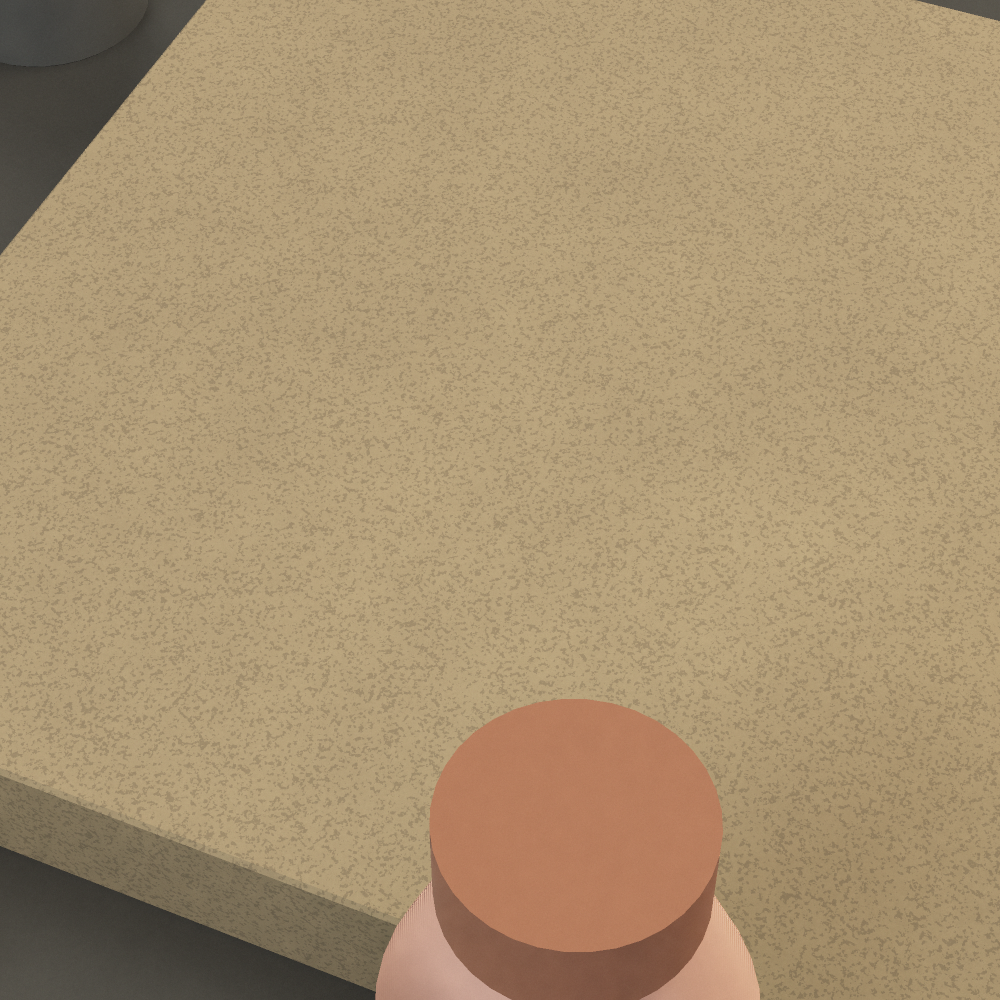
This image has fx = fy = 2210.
the spot at <697, 718> depth value:
358 millimeters
the spot at <697, 718> distance from the spot at <490, 231>:
119 millimeters
the spot at <256, 869> distance from lens:
341 millimeters
the spot at <61, 501> observed depth:
388 millimeters
the spot at <737, 559> observed depth:
379 millimeters
the spot at <490, 231> observed depth:
431 millimeters
the spot at <948, 119> → the spot at <61, 501> length:
197 millimeters
